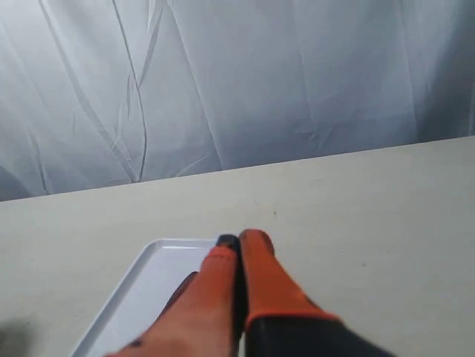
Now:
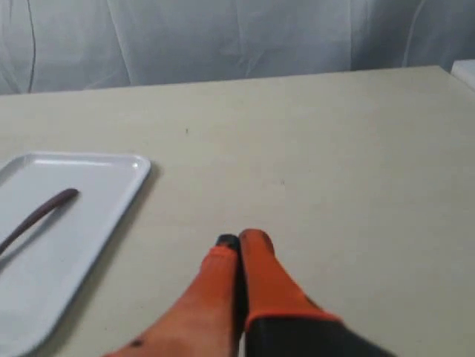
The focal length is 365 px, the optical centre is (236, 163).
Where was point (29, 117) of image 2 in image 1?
[150, 204]
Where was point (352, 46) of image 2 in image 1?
[416, 116]
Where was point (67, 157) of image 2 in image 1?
[186, 241]
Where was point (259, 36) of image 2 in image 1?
[328, 115]
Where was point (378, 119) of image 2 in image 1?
[446, 194]
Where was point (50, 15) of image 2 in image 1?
[157, 117]
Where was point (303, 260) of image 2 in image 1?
[386, 337]
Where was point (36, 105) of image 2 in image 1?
[153, 192]
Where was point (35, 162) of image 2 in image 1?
[164, 247]
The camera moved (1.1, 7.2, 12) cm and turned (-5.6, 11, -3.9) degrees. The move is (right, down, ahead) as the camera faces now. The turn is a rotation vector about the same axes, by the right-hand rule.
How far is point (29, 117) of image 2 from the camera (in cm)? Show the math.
Match in image 1: (150, 204)
Lens distortion: small
Without the rotation = (150, 204) rotated by (5.6, -11, 3.9) degrees = (71, 161)
Shift in y = 161 - 117 = 44 px
Pixels from centre = 161 - 163 = -2 px
Depth = (focal length * move down - pixels from centre * move ahead) / shift = (365 * 7.2 - (-2) * 12) / 44 = (2628 - (-24)) / 44 = 2652 / 44 = 60.3 cm
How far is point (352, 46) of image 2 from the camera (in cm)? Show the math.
Match in image 1: (416, 116)
Lens distortion: small
Without the rotation = (416, 116) rotated by (5.6, -11, 3.9) degrees = (341, 93)
Shift in y = 93 - 46 = 47 px
Pixels from centre = 93 - 163 = -70 px
Depth = (focal length * move down - pixels from centre * move ahead) / shift = (365 * 7.2 - (-70) * 12) / 47 = (2628 - (-840)) / 47 = 3468 / 47 = 73.8 cm
